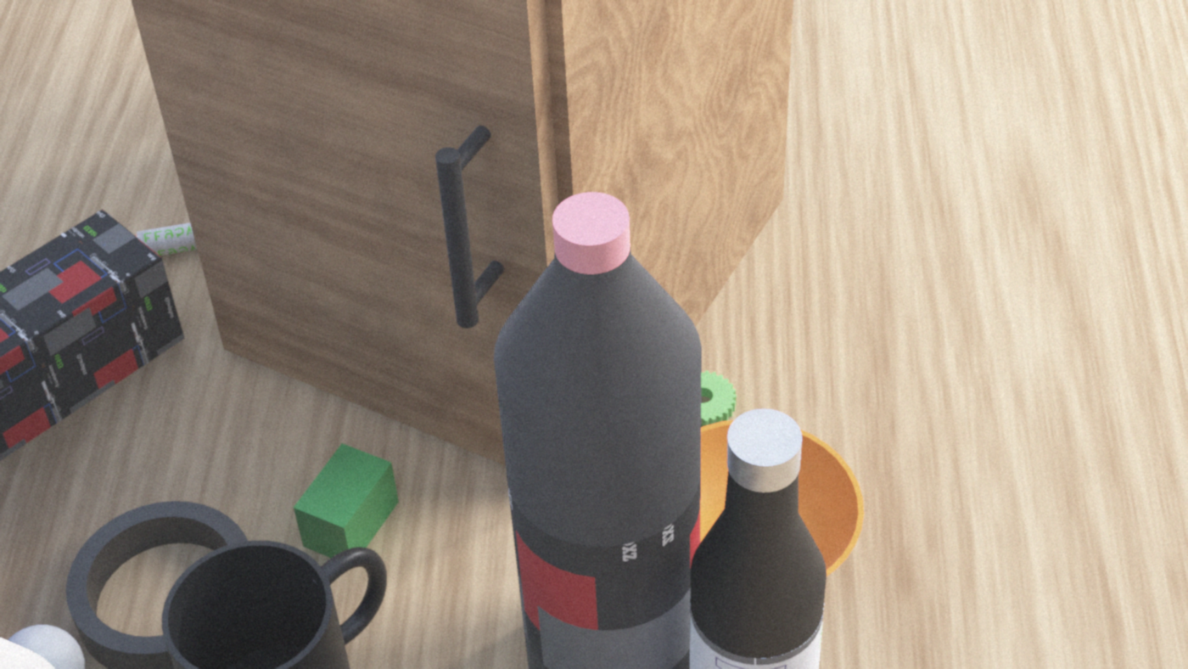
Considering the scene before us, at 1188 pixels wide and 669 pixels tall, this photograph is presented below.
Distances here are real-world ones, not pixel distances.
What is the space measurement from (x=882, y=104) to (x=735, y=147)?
0.698 ft

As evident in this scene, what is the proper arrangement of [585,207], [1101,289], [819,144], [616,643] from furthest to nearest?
[819,144]
[1101,289]
[616,643]
[585,207]

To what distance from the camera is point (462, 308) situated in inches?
35.95

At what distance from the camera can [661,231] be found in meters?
1.02

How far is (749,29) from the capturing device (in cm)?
103.7

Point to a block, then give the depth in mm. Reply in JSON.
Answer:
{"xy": [346, 502], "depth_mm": 1005}

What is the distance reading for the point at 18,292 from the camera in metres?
1.07

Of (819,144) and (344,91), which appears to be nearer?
(344,91)

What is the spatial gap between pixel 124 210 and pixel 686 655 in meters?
0.51

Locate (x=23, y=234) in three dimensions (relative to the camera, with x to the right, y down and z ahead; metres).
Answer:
(-0.361, -0.063, 1.203)

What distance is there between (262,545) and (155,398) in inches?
8.67

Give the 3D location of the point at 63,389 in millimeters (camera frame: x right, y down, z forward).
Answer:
(-302, 31, 1083)

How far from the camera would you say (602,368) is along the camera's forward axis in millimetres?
765

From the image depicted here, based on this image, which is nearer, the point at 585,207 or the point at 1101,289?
the point at 585,207

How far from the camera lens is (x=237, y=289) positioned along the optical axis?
1072 millimetres

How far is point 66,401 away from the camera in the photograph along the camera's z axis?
109.1cm

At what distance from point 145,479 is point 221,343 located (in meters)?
0.11

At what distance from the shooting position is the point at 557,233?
741 millimetres
